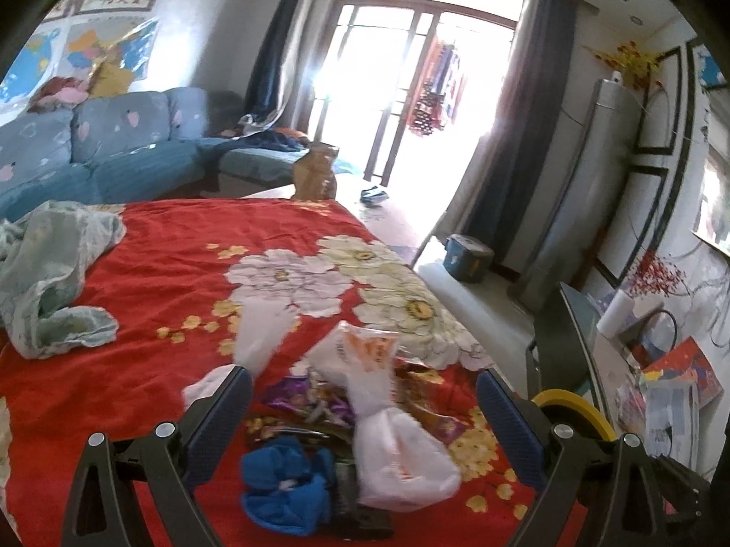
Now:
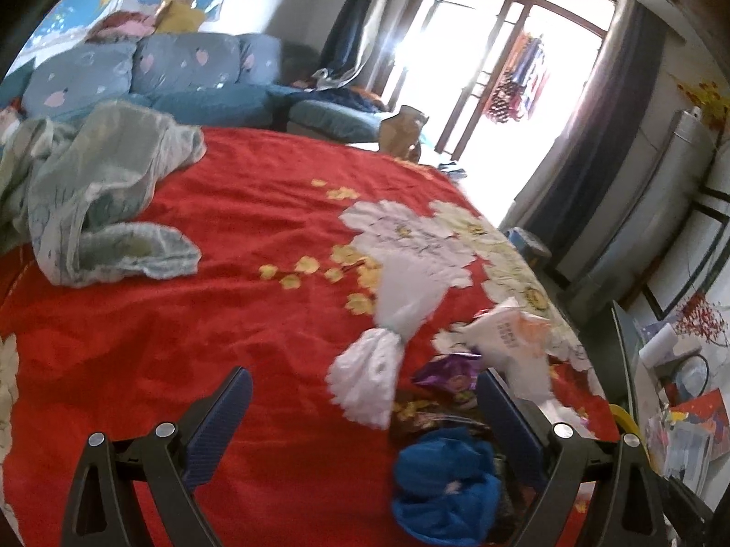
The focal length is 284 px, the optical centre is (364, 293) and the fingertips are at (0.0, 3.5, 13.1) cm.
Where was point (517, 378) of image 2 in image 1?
[350, 392]
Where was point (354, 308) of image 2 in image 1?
[223, 351]
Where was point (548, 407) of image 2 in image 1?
[380, 416]
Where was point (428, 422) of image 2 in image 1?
[269, 433]
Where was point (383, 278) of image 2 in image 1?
[238, 324]
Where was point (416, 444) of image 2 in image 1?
[255, 450]
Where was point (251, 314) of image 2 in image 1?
[150, 365]
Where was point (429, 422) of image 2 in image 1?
[270, 433]
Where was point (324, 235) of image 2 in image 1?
[208, 294]
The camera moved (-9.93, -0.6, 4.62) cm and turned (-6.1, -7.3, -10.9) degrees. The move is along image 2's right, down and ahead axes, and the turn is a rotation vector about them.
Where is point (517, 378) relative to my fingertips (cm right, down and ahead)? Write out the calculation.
Same point in image 1: (350, 392)
Lens distortion: too large to triangulate
Depth: about 16.6 cm
Right of the camera: about 10.4 cm
Down from the camera: about 5.8 cm
Offset = (right, down, depth) - fingertips = (10.4, 5.8, 16.6) - (0.0, 3.5, 13.1) = (10.4, 2.3, 3.5) cm
Is that point where the fingertips would close? no
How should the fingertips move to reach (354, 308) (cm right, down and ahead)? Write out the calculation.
Same point in image 1: (223, 351)
Lens distortion: too large to triangulate
Depth: about 21.1 cm
Right of the camera = (x - centre x) * depth / focal length = (354 - 364) * 21.1 / 284 = -0.7 cm
Down from the camera = (y - centre y) * depth / focal length = (308 - 293) * 21.1 / 284 = 1.1 cm
Offset = (right, down, depth) - fingertips = (-0.7, 1.1, 21.1) - (0.0, 3.5, 13.1) = (-0.7, -2.4, 8.0) cm
Is that point where the fingertips would close? no
